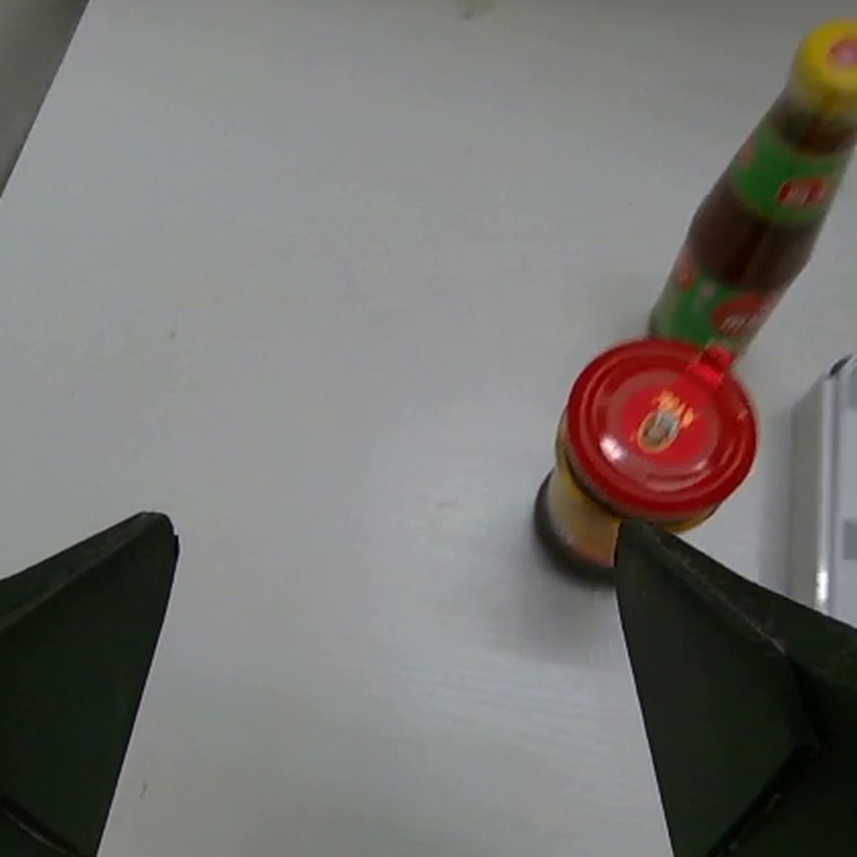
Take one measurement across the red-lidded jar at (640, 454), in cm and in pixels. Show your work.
Actual size ≈ 6.4 cm
Edge pixels: (588, 367), (684, 529)
Size in pixels = sqrt((684 - 588)^2 + (529 - 367)^2) = 188 px
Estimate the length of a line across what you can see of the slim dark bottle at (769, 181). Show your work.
Actual size ≈ 4.1 cm
Edge pixels: (732, 163), (828, 210)
Size in pixels = sqrt((828 - 732)^2 + (210 - 163)^2) = 107 px
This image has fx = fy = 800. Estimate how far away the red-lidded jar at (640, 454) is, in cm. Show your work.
Distance = focal length * actual size / size in pixels = 800 * 6.4 / 188 = 27.2 cm
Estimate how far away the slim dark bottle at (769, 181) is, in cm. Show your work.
Distance = focal length * actual size / size in pixels = 800 * 4.1 / 107 = 30.7 cm
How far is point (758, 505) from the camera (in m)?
0.396
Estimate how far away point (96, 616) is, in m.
0.117
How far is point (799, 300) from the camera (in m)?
0.437
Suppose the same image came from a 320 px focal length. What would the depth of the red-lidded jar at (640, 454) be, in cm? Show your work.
Distance = focal length * actual size / size in pixels = 320 * 6.4 / 188 = 10.9 cm
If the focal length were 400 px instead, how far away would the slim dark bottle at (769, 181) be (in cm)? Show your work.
Distance = focal length * actual size / size in pixels = 400 * 4.1 / 107 = 15.3 cm
